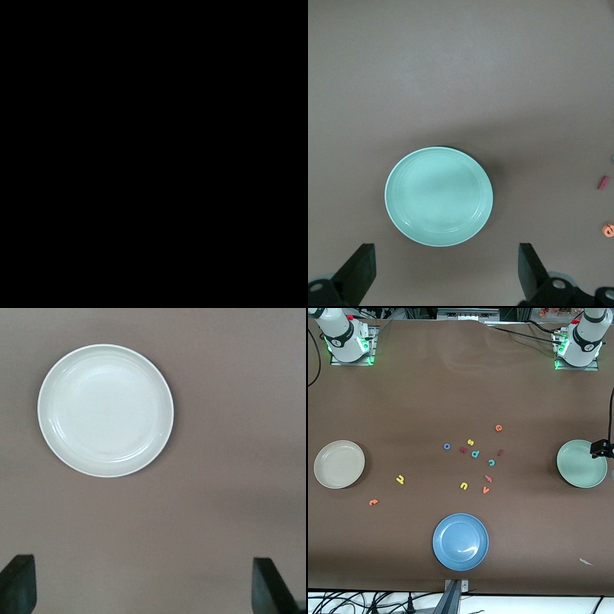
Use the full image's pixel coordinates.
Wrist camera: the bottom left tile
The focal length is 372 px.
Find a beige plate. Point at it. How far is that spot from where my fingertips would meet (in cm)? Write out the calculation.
Where the fingertips would meet: pixel (147, 565), depth ≈ 16.4 cm
Beige plate: pixel (106, 409), depth ≈ 56.0 cm
Forward = object depth − fingertip depth = 56.0 − 16.4 = 39.6 cm
Right of the fingertips ≈ -8.7 cm
Down from the fingertips ≈ -9.2 cm
Straight-line distance = √(forward² + right² + down²) = √(39.6² + (-8.7)² + (-9.2)²) = 41.6 cm
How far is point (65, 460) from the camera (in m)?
0.565
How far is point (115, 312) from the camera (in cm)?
53.5
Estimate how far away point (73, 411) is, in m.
0.559
